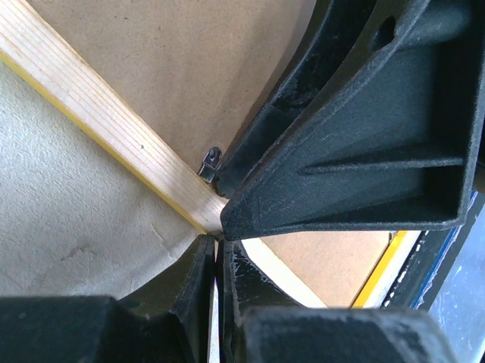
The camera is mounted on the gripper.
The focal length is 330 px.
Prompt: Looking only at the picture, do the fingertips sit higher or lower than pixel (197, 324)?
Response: In the picture, the fingertips appear higher than pixel (197, 324).

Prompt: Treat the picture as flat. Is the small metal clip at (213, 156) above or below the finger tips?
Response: In the picture, the small metal clip at (213, 156) is above the finger tips.

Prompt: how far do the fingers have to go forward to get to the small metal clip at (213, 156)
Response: Close to 2.5 centimetres.

